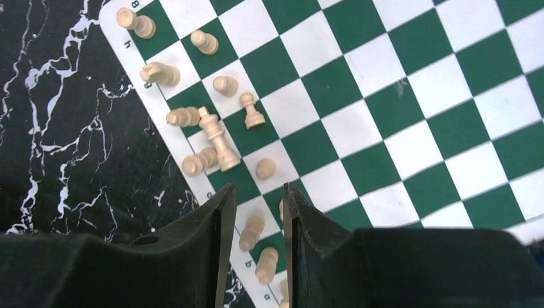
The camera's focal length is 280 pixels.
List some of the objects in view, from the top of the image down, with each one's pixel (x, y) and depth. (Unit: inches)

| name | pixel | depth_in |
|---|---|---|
| beige chess piece | [143, 26] | 8.6 |
| beige chess piece | [206, 43] | 8.2 |
| beige chess piece | [160, 73] | 8.1 |
| beige chess piece | [226, 85] | 8.2 |
| green white chessboard | [416, 113] | 8.5 |
| beige chess piece | [182, 117] | 8.1 |
| beige chess piece | [253, 118] | 8.7 |
| beige chess piece | [227, 158] | 8.9 |
| beige chess piece | [192, 165] | 7.8 |
| beige chess piece | [266, 167] | 9.1 |
| beige chess piece | [254, 226] | 9.3 |
| beige chess piece | [267, 264] | 9.1 |

